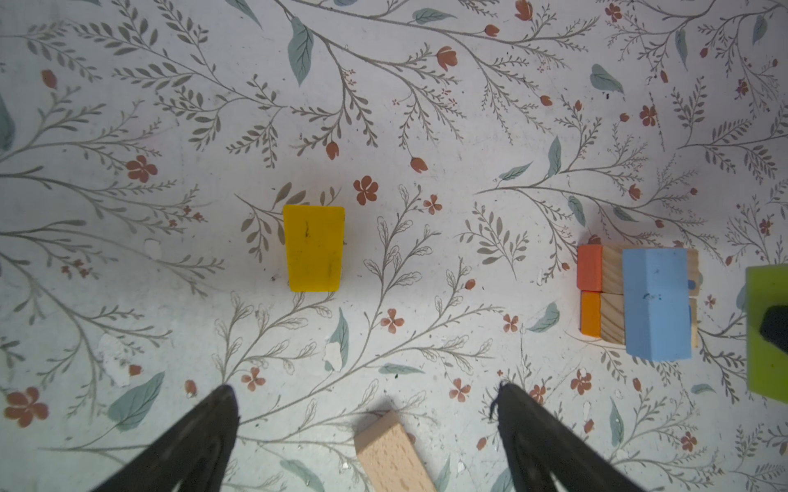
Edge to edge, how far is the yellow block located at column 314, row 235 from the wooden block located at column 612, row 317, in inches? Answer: 6.8
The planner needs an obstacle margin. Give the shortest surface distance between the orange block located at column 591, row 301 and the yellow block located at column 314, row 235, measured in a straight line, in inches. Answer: 6.8
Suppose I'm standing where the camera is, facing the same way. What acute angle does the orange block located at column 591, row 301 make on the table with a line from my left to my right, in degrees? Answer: 87
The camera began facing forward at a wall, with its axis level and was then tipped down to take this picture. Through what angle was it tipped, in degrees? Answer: 75
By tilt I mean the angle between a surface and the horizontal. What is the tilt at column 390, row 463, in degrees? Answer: 1
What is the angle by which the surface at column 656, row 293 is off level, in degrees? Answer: 4
